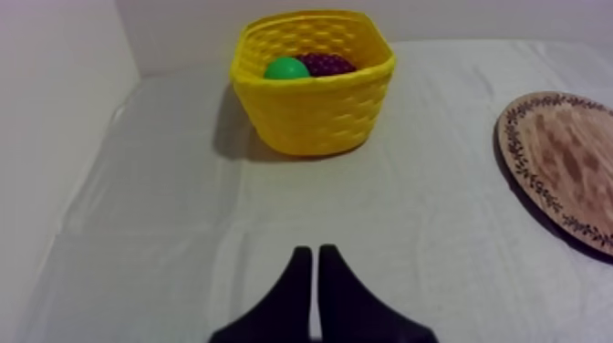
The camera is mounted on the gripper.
<question>Depth of the yellow basket located at (315,119) from the viewer (centimeters)? Format: JSON</question>
<answer>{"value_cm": 37.9}</answer>
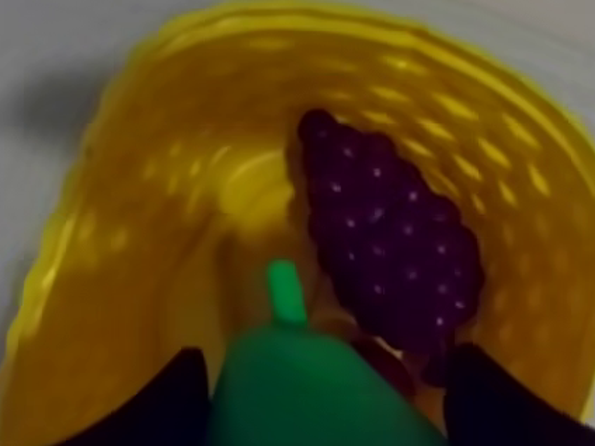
<question>Depth of the basket located at (518,129) from the viewer (centimeters)? Format: JSON</question>
<answer>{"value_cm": 21.5}</answer>
